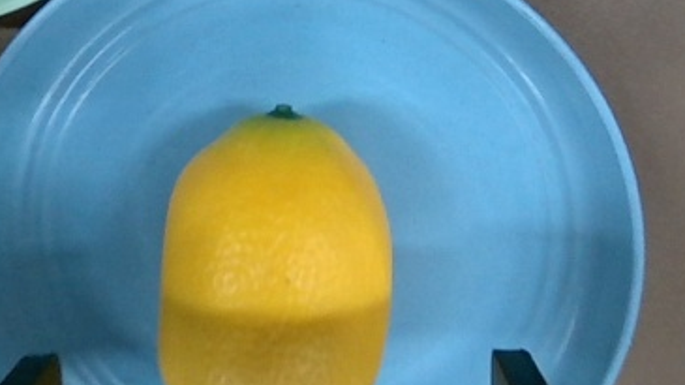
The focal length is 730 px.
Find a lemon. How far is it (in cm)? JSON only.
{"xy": [276, 252], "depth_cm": 16.9}
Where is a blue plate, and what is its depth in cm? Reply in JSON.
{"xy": [355, 23], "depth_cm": 19.9}
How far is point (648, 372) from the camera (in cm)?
23.7
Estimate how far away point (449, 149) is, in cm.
21.0
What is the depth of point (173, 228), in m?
0.180
